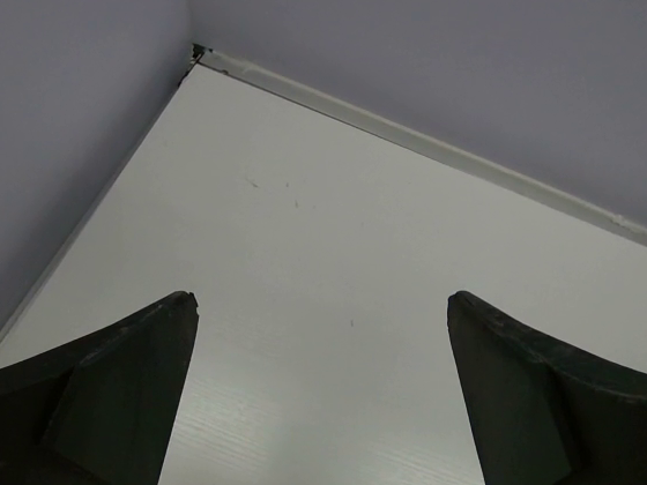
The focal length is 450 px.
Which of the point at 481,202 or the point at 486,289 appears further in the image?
the point at 481,202

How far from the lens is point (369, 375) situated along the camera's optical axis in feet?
1.427

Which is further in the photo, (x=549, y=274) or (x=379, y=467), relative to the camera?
(x=549, y=274)

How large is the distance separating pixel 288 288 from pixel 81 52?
283mm

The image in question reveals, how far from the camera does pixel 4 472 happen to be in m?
0.067

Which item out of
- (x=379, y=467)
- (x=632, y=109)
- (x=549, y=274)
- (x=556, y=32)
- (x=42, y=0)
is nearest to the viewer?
(x=42, y=0)

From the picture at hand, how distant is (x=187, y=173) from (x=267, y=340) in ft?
0.668

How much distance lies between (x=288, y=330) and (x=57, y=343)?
0.203m

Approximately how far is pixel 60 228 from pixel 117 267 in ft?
0.285

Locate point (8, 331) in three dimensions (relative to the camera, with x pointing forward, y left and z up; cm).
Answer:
(39.9, 27.3, -7.8)

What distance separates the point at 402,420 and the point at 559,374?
37.6 centimetres

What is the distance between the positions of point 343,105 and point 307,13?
123mm

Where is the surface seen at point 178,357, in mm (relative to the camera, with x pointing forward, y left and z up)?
(134, 43, -34)

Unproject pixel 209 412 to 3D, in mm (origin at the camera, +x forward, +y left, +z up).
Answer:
(395, 99, -149)

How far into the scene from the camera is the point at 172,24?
1.772 ft

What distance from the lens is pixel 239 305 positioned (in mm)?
444

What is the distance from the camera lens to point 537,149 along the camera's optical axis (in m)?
0.558

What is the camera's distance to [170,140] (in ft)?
1.684

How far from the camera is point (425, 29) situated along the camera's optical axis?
0.479m

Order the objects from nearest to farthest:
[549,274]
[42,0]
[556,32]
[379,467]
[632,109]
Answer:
[42,0] → [379,467] → [556,32] → [632,109] → [549,274]

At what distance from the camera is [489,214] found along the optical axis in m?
0.550

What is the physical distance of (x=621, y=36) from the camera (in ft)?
1.366

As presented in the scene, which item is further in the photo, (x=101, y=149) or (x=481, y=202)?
(x=481, y=202)
